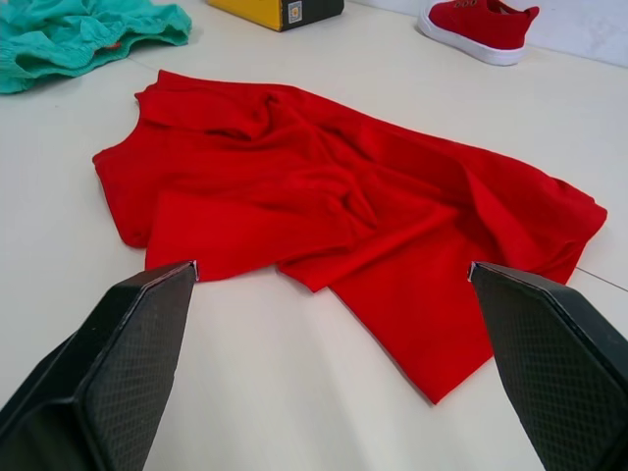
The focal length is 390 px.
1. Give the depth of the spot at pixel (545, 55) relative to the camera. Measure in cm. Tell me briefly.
Roughly 49.4 cm from the viewpoint.
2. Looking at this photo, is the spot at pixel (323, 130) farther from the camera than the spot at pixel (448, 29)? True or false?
False.
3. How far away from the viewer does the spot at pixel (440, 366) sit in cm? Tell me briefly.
19.1 cm, roughly.
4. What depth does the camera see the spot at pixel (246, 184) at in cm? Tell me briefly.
27.9 cm or so.
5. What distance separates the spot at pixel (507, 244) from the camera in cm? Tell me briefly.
It's roughly 23.4 cm from the lens.
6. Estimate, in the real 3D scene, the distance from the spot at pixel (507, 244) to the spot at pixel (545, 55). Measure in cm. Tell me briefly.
Looks like 39.6 cm.
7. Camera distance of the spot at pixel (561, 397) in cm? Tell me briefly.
That's 6.6 cm.
